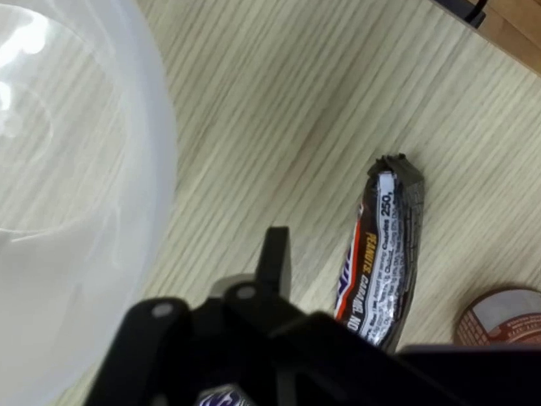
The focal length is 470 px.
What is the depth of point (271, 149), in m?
0.223
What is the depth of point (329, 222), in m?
0.230
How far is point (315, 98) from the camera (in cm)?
21.7
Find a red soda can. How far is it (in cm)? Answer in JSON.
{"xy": [519, 321], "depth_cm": 20.2}
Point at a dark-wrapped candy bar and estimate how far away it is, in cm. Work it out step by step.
Position in the image: (377, 254)
Opposite edges: (351, 240), (417, 259)
Apparent size = sqrt((417 - 351)**2 + (259 - 240)**2) = 69 px
Physical size ~ 3.1 cm
Depth = focal length * physical size / apparent size = 470 * 3.1 / 69 = 21.1 cm
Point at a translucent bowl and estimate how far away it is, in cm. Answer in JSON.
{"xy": [152, 155], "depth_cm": 15.0}
